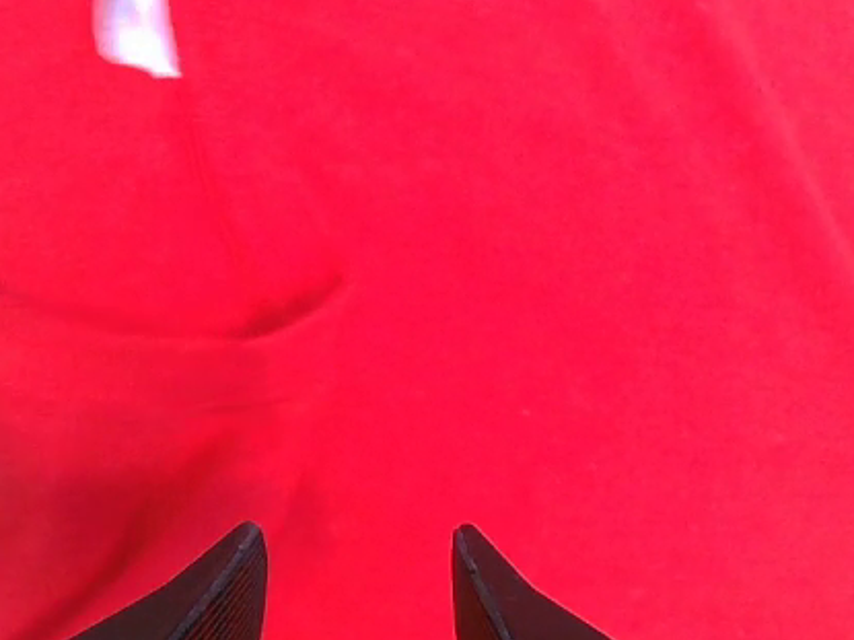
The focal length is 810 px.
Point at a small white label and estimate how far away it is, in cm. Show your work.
Location: (132, 17)
Edge pixels: (95, 14), (167, 6)
Apparent size = √((167 - 95)² + (14 - 6)²) = 72 px
Actual size ≈ 1.7 cm
Depth = focal length × actual size / apparent size = 810 × 1.7 / 72 = 19.1 cm
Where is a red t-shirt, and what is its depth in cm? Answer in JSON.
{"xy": [622, 254], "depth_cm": 24.6}
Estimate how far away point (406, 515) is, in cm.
22.8
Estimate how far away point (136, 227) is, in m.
0.20
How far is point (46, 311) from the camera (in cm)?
19.2
